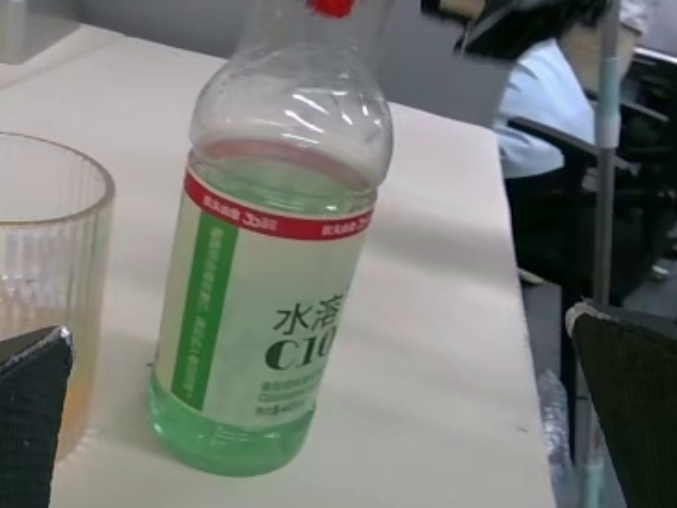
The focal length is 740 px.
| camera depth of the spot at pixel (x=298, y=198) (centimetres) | 21.3 |
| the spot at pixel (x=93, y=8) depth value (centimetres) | 78.3 |
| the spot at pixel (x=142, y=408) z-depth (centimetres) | 27.2 |
